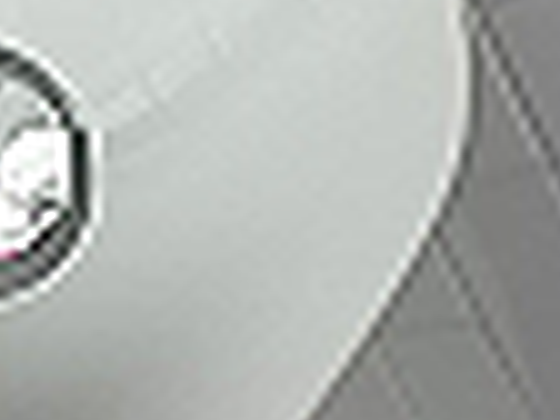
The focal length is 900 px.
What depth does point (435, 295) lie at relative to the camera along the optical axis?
479 mm

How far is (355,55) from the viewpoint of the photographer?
0.298 m

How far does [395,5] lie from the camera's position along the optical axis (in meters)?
0.315

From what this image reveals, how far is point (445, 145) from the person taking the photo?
325mm

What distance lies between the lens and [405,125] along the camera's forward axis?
0.311 m

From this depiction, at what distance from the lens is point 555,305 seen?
43.8cm

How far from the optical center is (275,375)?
0.255 metres

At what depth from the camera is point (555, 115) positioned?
1.268 feet
